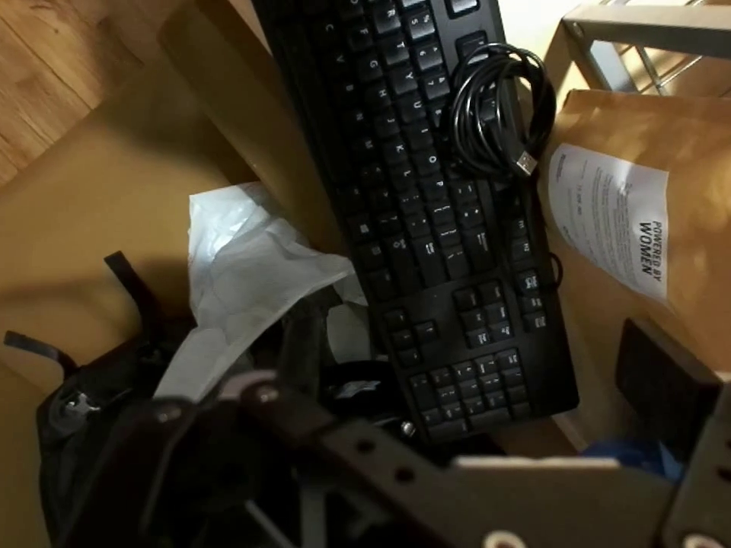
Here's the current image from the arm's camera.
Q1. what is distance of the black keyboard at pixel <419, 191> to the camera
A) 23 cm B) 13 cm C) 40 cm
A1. C) 40 cm

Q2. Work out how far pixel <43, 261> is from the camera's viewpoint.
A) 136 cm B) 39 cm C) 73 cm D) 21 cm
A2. C) 73 cm

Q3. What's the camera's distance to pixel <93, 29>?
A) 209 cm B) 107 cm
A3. B) 107 cm

